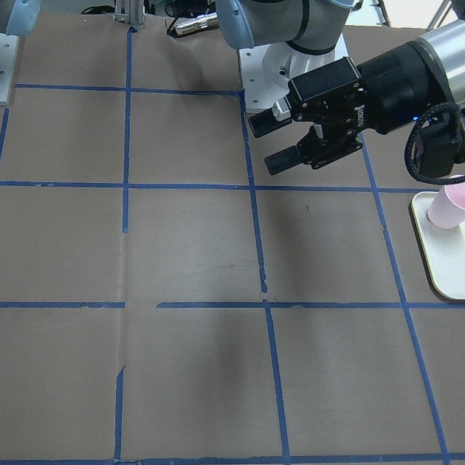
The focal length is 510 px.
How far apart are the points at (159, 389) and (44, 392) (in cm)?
17.3
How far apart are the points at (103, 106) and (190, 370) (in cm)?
56.4
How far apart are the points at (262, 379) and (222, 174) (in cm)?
39.0
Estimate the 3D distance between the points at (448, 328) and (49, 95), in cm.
87.4
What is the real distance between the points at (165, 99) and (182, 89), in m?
0.044
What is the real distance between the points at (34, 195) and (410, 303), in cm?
69.0
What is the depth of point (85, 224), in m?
0.930
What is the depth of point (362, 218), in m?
0.957
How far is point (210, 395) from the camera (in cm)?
78.7
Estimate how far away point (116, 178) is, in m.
0.984
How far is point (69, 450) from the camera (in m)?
0.739
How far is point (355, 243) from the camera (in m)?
0.937
